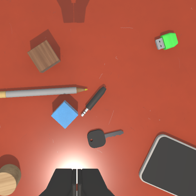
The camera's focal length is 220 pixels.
### vertical distance from gripper axis to the block at [65, 114] (end-effector frame)?
up: 8 millimeters

### How far must I translate sideways so my jaws align with the block at [65, 114]?
left: 16 millimeters

### Please report the left/right offset of the key from the gripper.
right: 34 millimeters

### Does the ray from the fingers go within 29 millimeters of the pen?
no

### Determine whether the gripper is lined up with the plug at [94, 100] to a tolerance of 20 millimeters.
no

### Still short of the pen after the jaws advance 400 millimeters straight ahead?
no

